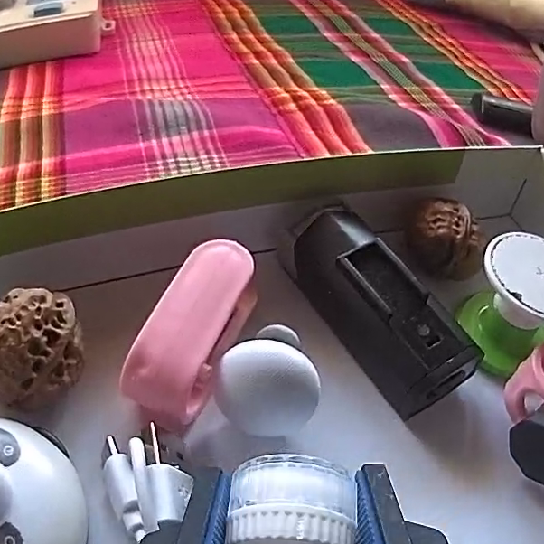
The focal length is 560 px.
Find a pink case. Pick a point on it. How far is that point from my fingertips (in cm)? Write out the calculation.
Where the fingertips would meet: at (287, 486), depth ≈ 13.1 cm
Pink case: at (206, 303), depth ≈ 13.4 cm
Forward = object depth - fingertip depth = 13.4 - 13.1 = 0.3 cm
Right of the fingertips ≈ -2.0 cm
Down from the fingertips ≈ -4.4 cm
Total distance = √(forward² + right² + down²) = √(0.3² + (-2.0)² + (-4.4)²) = 4.8 cm
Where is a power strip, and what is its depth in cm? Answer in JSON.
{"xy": [45, 22], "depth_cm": 24.9}
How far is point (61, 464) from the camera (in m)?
0.12
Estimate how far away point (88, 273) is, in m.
0.16
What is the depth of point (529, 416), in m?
0.14
